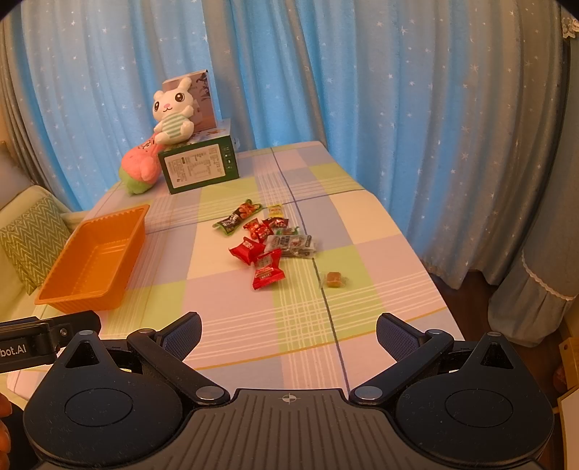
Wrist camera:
I'm trying to figure out how much farther back the spot at [473, 288] is than the spot at [401, 250]. Any idea (inches)? Roughly is fine. Spell it out.
=> thirty-one inches
is the spot at [56, 222] behind the spot at [350, 74] depth-wise
(Y/N)
=> Y
Judging by depth only, is the spot at [476, 149] nearer to the viewer than the spot at [290, 290]? (Y/N)
=> N
I want to know how far the spot at [316, 59] is from the camera. [inches] Roughly is fine. Spell it out.
=> twenty-nine inches
